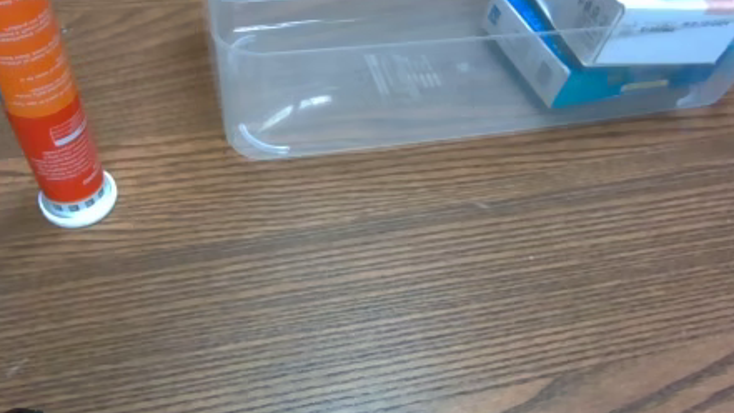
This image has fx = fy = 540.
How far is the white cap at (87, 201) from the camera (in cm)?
22.7
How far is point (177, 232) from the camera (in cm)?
24.4
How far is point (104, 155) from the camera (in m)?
0.27
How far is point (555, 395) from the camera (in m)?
0.21
